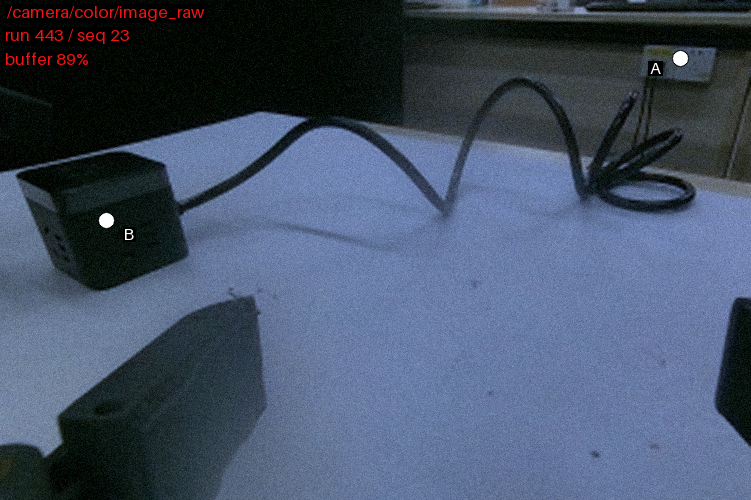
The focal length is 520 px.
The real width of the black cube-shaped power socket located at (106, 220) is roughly 2.7 in.
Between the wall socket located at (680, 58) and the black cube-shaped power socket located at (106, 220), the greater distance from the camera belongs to the wall socket.
